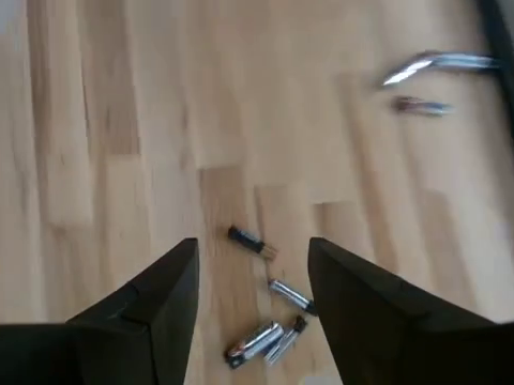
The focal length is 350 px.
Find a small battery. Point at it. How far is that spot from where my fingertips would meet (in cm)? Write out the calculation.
Where the fingertips would meet: at (260, 253), depth ~ 10.9 cm
Small battery: at (266, 336), depth ~ 26.5 cm
Ahead = object depth - fingertip depth = 26.5 - 10.9 = 15.6 cm
Right of the fingertips ~ 2.0 cm
Down from the fingertips ~ 9.0 cm
Distance = sqrt(ahead**2 + right**2 + down**2) = sqrt(15.6**2 + 2.0**2 + 9.0**2) = 18.1 cm
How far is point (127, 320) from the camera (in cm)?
5.9
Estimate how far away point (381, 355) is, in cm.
6.6
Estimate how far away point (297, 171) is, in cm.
29.5
